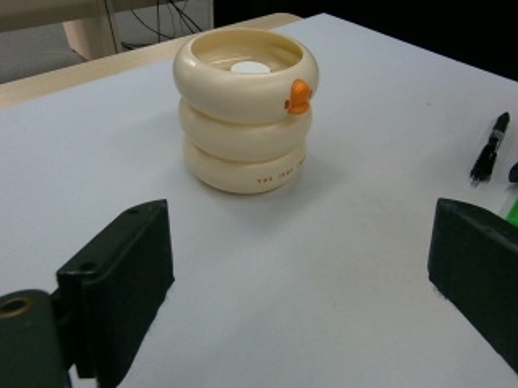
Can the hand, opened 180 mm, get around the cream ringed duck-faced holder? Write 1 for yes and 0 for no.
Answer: 1
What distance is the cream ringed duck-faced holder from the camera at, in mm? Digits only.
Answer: 220
